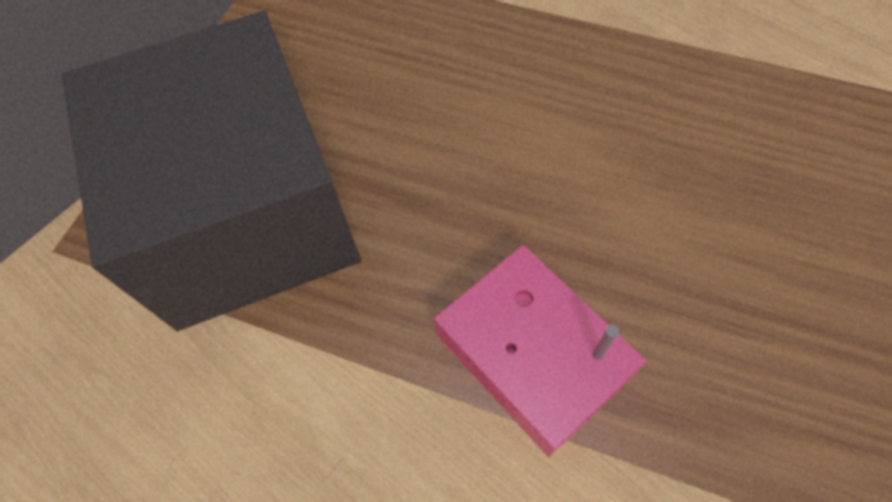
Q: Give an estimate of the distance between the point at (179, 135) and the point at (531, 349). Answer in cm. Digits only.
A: 19.2
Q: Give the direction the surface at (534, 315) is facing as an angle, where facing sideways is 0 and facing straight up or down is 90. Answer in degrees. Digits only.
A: 90
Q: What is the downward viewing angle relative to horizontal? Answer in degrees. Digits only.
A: 63
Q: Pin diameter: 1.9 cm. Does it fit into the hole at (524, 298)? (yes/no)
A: No.
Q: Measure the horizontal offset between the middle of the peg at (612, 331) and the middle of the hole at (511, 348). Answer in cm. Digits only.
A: 4.1
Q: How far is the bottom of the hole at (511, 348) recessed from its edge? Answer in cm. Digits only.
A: 1.0
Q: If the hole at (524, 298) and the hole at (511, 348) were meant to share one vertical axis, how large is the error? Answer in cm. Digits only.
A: 2.6
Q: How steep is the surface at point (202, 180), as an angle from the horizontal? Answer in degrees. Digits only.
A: 0
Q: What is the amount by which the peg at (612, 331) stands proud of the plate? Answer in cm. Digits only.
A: 3.4
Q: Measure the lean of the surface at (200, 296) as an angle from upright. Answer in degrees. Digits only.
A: 0
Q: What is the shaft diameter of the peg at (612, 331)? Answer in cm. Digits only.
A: 0.5
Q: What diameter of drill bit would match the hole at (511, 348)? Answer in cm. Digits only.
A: 0.6
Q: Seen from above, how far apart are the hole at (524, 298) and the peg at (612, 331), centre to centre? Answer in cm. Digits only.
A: 4.4
